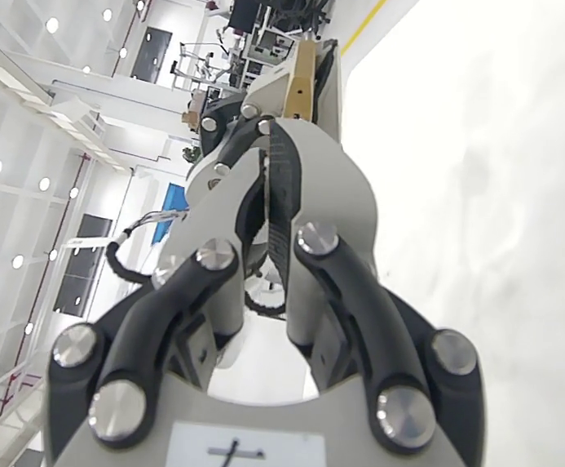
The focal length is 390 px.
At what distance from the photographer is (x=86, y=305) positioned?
19.857 ft

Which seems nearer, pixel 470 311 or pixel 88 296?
pixel 470 311

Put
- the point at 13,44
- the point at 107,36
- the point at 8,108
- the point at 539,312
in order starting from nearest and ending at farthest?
the point at 539,312, the point at 13,44, the point at 8,108, the point at 107,36

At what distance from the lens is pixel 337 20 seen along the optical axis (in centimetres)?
394.4

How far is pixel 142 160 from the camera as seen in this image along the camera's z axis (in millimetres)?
6142

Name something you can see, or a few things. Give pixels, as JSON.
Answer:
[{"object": "lock", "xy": [305, 82]}]

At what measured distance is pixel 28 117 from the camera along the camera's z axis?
4487 millimetres

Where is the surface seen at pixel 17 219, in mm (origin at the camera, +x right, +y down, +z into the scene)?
(-3474, -138, 4897)

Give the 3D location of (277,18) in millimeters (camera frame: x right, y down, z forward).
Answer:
(-8, -2679, 4495)

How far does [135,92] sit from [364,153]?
4920 millimetres

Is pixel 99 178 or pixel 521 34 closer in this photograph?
pixel 521 34

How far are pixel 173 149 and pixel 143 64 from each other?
149.9 cm

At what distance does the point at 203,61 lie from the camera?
19.493 ft

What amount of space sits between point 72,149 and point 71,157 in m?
0.12

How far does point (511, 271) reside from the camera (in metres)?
0.28

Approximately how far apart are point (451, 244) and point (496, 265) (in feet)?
0.18

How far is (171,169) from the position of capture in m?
6.23

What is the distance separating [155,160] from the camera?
6179 mm
